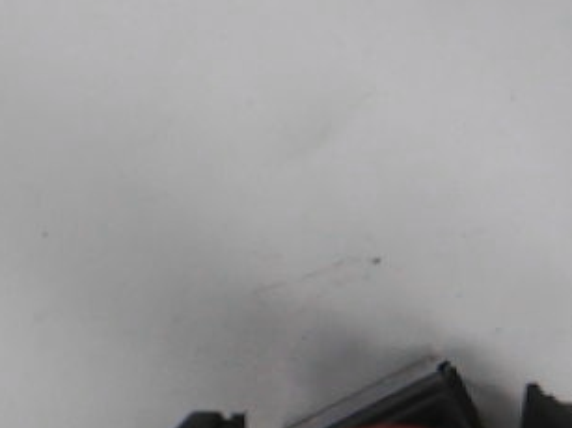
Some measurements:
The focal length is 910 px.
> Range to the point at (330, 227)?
17.4 centimeters
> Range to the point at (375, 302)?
17.3 centimeters
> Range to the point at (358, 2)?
17.8 centimeters
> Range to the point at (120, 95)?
17.7 centimeters
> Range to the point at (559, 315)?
17.2 centimeters
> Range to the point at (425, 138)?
17.6 centimeters
